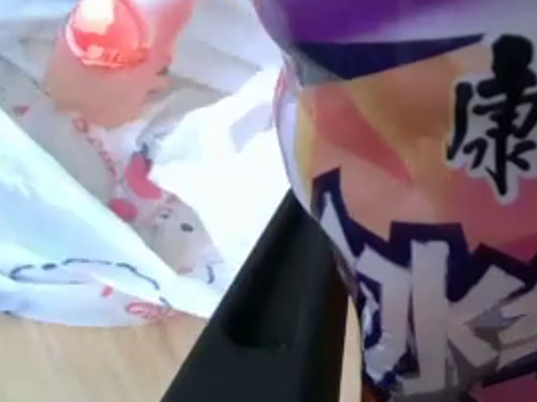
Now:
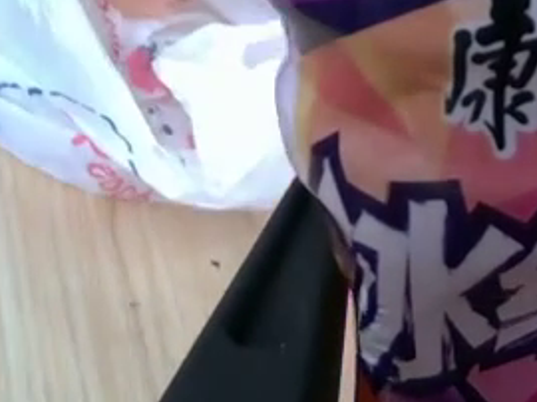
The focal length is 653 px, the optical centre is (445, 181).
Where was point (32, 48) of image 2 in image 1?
[30, 224]
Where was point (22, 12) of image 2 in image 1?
[8, 193]
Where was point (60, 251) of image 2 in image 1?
[130, 397]
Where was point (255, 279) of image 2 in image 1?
on the gripper
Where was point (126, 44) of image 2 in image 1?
[118, 157]
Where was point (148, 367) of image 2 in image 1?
out of view
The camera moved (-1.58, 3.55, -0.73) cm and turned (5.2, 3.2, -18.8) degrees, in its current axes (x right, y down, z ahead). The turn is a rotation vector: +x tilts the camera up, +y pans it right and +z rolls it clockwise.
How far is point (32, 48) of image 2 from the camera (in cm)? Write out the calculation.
Match in image 1: (30, 224)
Lens distortion: small
Without the rotation = (30, 224) rotated by (-5.2, -3.2, 18.8) degrees = (-24, 138)
Shift in y = 138 - 48 = 90 px
Pixels from centre = 138 - 181 = -43 px
Depth = (focal length * move down - pixels from centre * move ahead) / shift = (653 * 3.55 - (-43) * (-0.73)) / 90 = (2318.15 - 31.39) / 90 = 2286.76 / 90 = 25.4 cm
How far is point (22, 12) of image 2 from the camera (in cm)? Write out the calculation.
Match in image 1: (8, 193)
Lens distortion: too large to triangulate
Estimated depth ≈ 25.4 cm
